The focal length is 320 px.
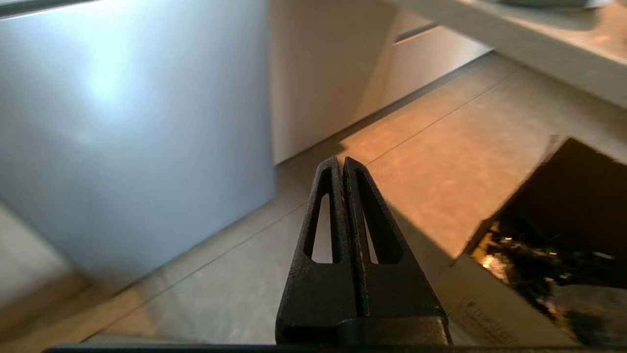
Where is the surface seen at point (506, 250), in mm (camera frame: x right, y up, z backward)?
(639, -243, -1040)

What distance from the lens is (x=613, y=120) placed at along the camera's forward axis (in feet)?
5.336

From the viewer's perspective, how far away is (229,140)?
0.862m

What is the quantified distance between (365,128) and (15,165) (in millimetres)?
1230

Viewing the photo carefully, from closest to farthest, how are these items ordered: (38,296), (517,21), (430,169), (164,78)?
(517,21)
(164,78)
(38,296)
(430,169)

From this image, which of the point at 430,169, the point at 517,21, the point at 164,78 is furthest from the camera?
the point at 430,169

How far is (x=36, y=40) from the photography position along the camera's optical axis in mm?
477

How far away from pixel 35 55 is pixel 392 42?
1.072 metres

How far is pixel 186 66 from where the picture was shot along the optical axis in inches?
25.77

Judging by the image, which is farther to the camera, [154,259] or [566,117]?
[566,117]

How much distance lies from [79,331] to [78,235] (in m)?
0.375

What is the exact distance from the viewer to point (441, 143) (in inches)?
57.24

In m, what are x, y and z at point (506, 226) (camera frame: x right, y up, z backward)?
(0.675, -0.173, -1.103)

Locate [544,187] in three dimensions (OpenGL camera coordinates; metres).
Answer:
(0.768, -0.033, -1.040)

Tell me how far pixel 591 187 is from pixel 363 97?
813 millimetres

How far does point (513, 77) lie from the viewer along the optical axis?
6.023ft

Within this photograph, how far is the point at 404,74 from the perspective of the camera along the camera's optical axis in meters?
1.397

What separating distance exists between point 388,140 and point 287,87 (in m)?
0.636

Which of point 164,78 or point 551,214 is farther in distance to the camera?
point 551,214

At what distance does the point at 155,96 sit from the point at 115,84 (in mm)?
78

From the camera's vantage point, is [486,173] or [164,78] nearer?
[164,78]

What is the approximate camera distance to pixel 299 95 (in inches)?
41.01

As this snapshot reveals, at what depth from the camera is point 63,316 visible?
92.1 cm
